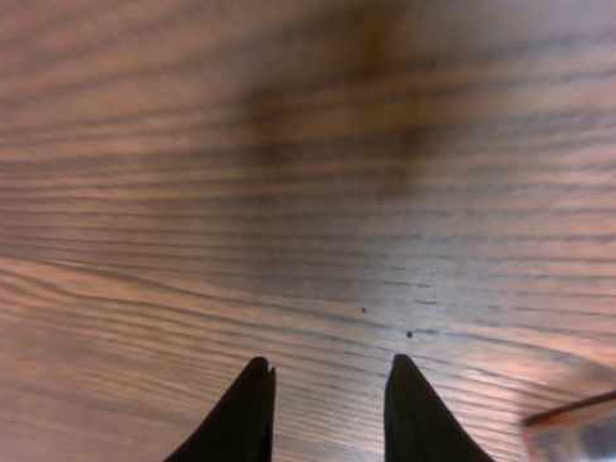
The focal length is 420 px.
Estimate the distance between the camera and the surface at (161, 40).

11.9 centimeters.

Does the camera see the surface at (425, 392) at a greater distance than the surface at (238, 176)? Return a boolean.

False

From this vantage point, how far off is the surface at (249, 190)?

13.3 centimeters.

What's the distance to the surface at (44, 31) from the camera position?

12.6 centimeters.

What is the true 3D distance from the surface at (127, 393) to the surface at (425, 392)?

16.2 centimeters.

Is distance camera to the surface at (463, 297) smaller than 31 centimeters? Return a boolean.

True

